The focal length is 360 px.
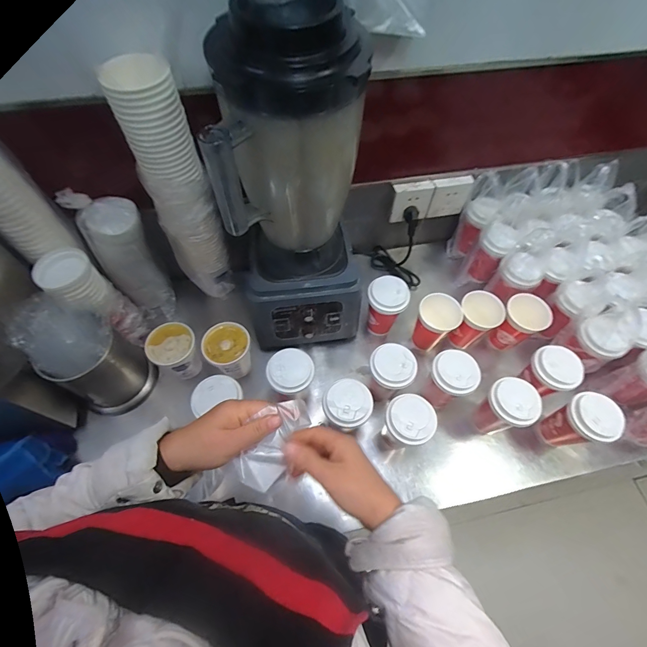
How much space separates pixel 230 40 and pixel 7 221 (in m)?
0.48

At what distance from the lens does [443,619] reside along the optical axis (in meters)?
0.28

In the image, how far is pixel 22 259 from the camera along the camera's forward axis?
65.2 centimetres

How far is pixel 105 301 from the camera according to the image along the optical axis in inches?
25.25

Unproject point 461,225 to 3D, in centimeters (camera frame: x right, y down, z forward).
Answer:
(33.4, -23.7, 87.3)

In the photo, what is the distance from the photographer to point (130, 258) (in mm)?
687

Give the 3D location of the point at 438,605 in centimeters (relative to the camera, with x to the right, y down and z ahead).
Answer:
(9.0, 22.0, 28.2)

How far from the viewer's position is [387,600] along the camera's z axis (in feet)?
0.97

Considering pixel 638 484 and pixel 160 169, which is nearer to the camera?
pixel 160 169

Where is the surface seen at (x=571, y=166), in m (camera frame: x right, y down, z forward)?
(0.558, -0.353, 0.811)

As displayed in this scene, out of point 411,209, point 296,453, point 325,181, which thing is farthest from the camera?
point 411,209

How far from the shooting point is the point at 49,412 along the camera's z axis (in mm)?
643

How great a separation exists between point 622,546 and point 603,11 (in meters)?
1.83

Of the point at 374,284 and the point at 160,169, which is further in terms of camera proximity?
the point at 374,284

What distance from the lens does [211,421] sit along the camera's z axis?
37.0 cm

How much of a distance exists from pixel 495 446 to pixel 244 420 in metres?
0.56

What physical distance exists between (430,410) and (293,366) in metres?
0.24

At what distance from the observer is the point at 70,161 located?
26.07 inches

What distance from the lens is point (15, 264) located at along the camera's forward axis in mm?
622

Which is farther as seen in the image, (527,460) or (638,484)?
(638,484)

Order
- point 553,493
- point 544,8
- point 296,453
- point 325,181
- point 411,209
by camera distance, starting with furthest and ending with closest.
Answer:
point 553,493, point 411,209, point 544,8, point 325,181, point 296,453

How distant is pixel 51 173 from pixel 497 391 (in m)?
0.92

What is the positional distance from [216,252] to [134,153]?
0.763ft
